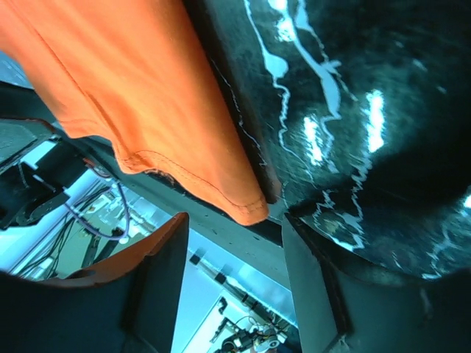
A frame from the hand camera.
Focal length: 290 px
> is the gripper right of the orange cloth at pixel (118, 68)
yes
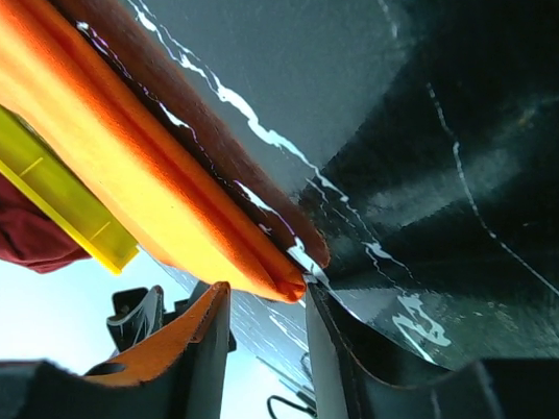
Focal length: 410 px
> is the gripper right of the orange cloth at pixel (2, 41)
yes
